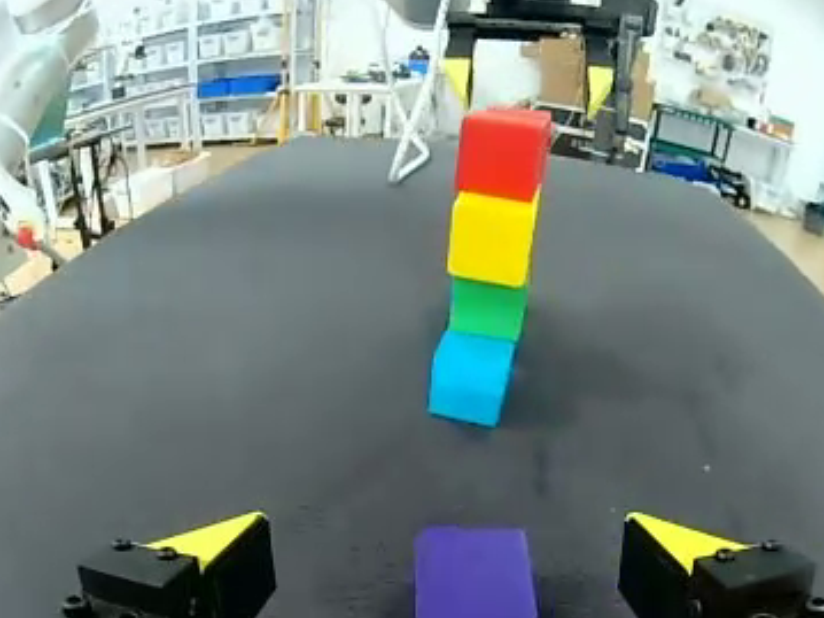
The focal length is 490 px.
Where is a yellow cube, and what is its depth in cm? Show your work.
Position in the image: (492, 230)
Opposite edges: (450, 230), (532, 240)
Apparent size = √((532 − 450)² + (240 − 230)²) = 83 px
Actual size ≈ 3.1 cm
Distance = focal length × actual size ÷ apparent size = 490 × 3.1 ÷ 83 = 18.3 cm
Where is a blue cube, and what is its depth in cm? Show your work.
Position in the image: (473, 366)
Opposite edges: (461, 419), (479, 336)
Apparent size = √((479 − 461)² + (419 − 336)²) = 85 px
Actual size ≈ 3.6 cm
Distance = focal length × actual size ÷ apparent size = 490 × 3.6 ÷ 85 = 20.8 cm
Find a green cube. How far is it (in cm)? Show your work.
Position in the image: (483, 309)
Opposite edges: (454, 305), (522, 315)
Apparent size = √((522 − 454)² + (315 − 305)²) = 69 px
Actual size ≈ 2.8 cm
Distance = focal length × actual size ÷ apparent size = 490 × 2.8 ÷ 69 = 19.9 cm
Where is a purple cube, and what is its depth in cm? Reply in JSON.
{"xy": [473, 573], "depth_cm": 11.4}
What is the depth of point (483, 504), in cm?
17.1
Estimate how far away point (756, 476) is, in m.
0.19
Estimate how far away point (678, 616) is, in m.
0.07
